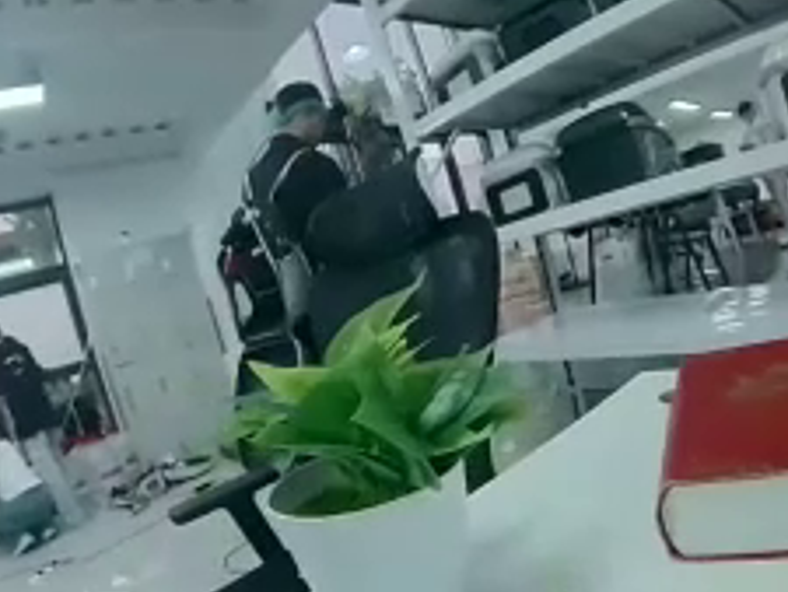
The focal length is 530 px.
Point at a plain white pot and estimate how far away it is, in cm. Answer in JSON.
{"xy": [386, 558], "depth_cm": 24.4}
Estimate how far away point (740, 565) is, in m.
0.243
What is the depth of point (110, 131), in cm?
437.1
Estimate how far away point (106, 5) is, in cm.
263.8
